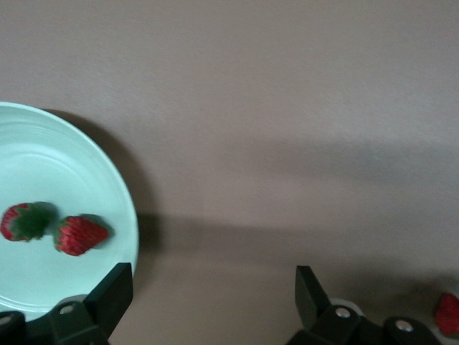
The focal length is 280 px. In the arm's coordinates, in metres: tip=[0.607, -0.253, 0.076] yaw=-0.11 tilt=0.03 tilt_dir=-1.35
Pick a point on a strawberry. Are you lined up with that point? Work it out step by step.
Strawberry: at (77, 233)
Spot straight below the gripper: (219, 235)
Gap right in the image ≈ -0.110 m
Gap up in the image ≈ 0.012 m
Image right, in the arm's axes = (cos(yaw), sin(yaw)) = (cos(-0.11), sin(-0.11)) = (0.994, -0.110)
Image up, in the arm's axes = (-sin(yaw), cos(yaw)) = (0.110, 0.994)
Move = gap right × image right + gap up × image up = -0.110 × (0.994, -0.110) + 0.012 × (0.110, 0.994) = (-0.108, 0.024) m
New position = tip + move = (0.607, -0.253) + (-0.108, 0.024) = (0.499, -0.229) m
Length of the move = √((-0.108)² + 0.024²) = 0.111 m
Lined up (within 0.02 m)? 0.111 ≥ 0.02, so no
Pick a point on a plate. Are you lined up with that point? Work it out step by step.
Plate: at (51, 163)
Spot straight below the gripper: (219, 235)
Gap right in the image ≈ -0.137 m
Gap up in the image ≈ 0.066 m
Image right, in the arm's axes = (cos(yaw), sin(yaw)) = (cos(-0.11), sin(-0.11)) = (0.994, -0.110)
Image up, in the arm's axes = (-sin(yaw), cos(yaw)) = (0.110, 0.994)
Move = gap right × image right + gap up × image up = -0.137 × (0.994, -0.110) + 0.066 × (0.110, 0.994) = (-0.129, 0.081) m
New position = tip + move = (0.607, -0.253) + (-0.129, 0.081) = (0.478, -0.172) m
Length of the move = √((-0.129)² + 0.081²) = 0.152 m
Lined up (within 0.02 m)? 0.152 ≥ 0.02, so no
